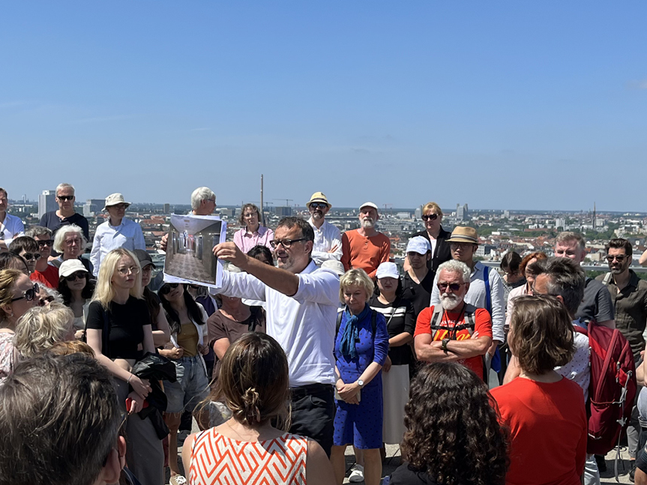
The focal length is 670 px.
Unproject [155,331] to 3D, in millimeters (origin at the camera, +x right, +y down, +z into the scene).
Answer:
(-1218, 648, 4814)

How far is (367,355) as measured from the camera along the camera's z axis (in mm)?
5192

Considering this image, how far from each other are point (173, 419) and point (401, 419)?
1.97m

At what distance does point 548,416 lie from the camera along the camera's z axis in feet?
9.08

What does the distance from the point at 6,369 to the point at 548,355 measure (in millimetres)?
2839

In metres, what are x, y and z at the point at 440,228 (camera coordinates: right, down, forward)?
(1.39, -0.17, 8.11)

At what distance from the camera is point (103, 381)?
144 centimetres

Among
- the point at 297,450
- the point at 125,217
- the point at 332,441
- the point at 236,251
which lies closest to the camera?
the point at 297,450

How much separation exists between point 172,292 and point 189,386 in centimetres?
80

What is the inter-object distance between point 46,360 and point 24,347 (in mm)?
2262

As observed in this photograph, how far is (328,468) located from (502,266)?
550cm

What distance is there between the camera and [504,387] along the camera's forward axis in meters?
2.87

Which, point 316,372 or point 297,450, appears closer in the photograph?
point 297,450

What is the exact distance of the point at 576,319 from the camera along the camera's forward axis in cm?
466

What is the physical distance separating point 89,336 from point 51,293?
130cm

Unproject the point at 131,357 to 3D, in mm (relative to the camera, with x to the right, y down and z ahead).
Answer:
(-1256, 751, 4334)

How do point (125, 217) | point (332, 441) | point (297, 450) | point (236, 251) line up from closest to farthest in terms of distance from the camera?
point (297, 450), point (236, 251), point (332, 441), point (125, 217)

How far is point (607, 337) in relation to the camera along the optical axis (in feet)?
14.1

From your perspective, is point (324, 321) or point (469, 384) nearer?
point (469, 384)

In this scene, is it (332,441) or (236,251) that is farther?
(332,441)

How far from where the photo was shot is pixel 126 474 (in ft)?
7.27

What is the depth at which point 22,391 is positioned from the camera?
1336 mm

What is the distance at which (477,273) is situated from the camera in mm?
6126
